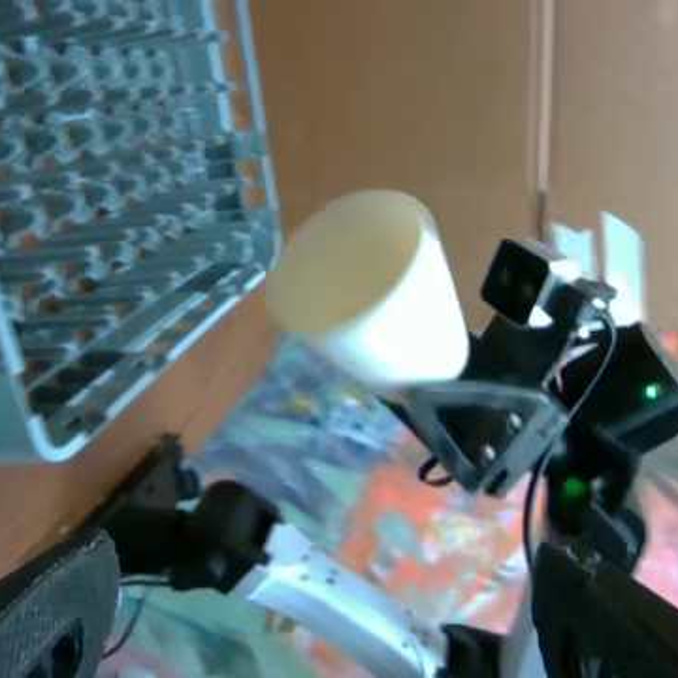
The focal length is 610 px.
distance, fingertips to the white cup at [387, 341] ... 16.5 centimeters
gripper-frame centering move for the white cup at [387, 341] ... right: 2.5 centimeters / down: 4.0 centimeters
